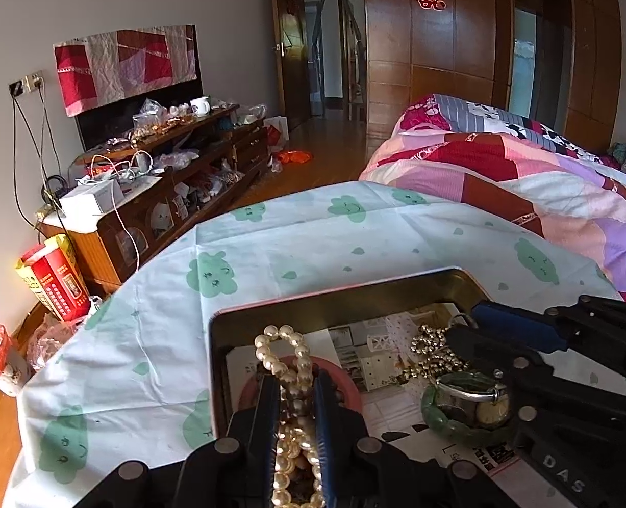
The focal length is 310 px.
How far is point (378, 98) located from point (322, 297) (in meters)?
2.99

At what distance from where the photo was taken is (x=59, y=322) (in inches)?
35.27

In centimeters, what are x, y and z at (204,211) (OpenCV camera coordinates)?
(-52.4, -21.8, 146.4)

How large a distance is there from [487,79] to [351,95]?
2231 millimetres

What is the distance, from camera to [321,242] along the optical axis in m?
0.32

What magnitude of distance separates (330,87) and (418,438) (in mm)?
5086

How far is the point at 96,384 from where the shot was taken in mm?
176

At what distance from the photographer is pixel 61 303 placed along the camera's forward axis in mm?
915

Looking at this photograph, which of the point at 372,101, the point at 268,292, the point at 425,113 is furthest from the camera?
the point at 372,101

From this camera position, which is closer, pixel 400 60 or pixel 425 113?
pixel 425 113

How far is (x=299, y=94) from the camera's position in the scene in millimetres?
3253

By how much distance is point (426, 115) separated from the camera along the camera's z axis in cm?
118.5

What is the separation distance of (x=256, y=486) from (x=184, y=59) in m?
1.92

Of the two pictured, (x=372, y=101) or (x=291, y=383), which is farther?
(x=372, y=101)

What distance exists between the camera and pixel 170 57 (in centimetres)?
130.3

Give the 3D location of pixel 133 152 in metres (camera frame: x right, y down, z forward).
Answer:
(-0.667, -0.417, 1.018)

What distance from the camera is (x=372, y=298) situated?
223 mm

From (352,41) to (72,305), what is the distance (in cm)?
448.1

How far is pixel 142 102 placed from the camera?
4.080 ft

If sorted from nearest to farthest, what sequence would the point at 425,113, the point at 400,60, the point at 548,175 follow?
1. the point at 548,175
2. the point at 425,113
3. the point at 400,60

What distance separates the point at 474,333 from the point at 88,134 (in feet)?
4.84

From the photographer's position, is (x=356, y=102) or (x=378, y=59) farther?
(x=356, y=102)

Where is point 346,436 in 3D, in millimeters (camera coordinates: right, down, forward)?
(10, 51, 77)
